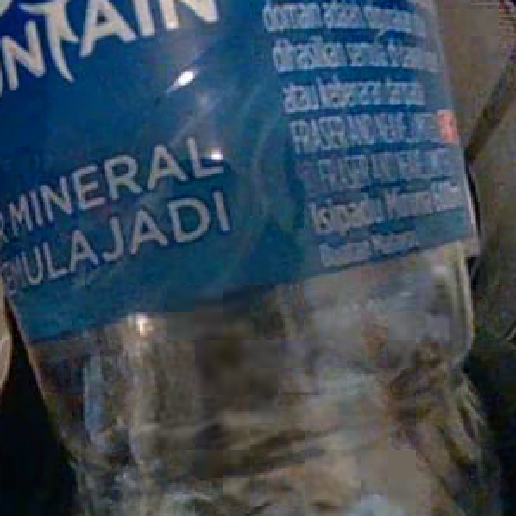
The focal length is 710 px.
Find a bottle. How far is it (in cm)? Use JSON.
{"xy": [182, 42], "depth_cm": 5.7}
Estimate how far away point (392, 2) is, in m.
0.063
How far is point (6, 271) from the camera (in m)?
0.068
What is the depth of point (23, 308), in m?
0.066
